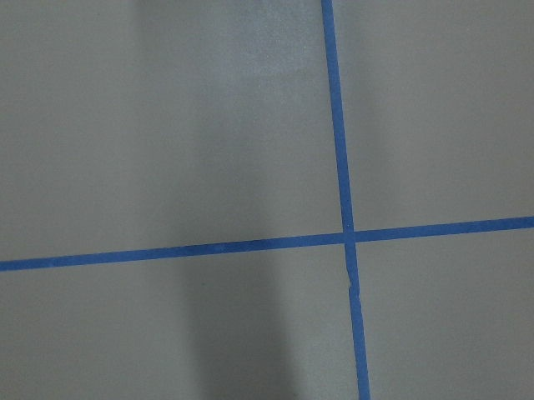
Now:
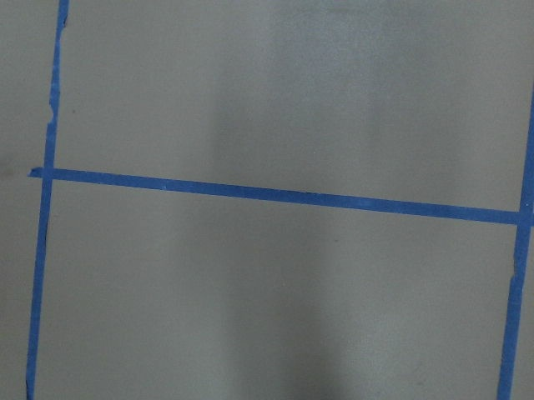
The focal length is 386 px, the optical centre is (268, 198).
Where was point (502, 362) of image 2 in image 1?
[357, 362]
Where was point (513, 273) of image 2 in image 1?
[349, 284]
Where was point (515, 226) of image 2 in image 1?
[343, 244]
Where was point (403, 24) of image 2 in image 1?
[225, 96]
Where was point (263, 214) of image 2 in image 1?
[139, 272]
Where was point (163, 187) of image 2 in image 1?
[51, 264]
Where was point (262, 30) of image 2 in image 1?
[114, 118]
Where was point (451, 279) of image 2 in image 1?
[302, 298]
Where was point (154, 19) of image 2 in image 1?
[24, 122]
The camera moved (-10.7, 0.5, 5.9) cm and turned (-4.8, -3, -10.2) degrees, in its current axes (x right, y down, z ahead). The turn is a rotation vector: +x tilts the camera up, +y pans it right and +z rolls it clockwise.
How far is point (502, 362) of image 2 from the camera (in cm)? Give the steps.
Match in image 1: (357, 362)
Lens distortion: small
Without the rotation = (357, 362) rotated by (4.8, 3, 10.2) degrees = (348, 341)
Shift in x = 348 - 502 = -154 px
Pixels from centre = 348 - 268 = 80 px
Depth = (focal length · move right - pixels from centre · move ahead) / shift = (386 · (-10.7) - 80 · 5.9) / (-154) = (-4130.2 - 472) / (-154) = -4602.2 / (-154) = 29.9 cm
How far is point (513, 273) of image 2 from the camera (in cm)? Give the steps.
Match in image 1: (349, 284)
Lens distortion: small
Without the rotation = (349, 284) rotated by (4.8, 3, 10.2) degrees = (355, 266)
Shift in x = 355 - 513 = -158 px
Pixels from centre = 355 - 268 = 87 px
Depth = (focal length · move right - pixels from centre · move ahead) / shift = (386 · (-10.7) - 87 · 5.9) / (-158) = (-4130.2 - 513.3) / (-158) = -4643.5 / (-158) = 29.4 cm
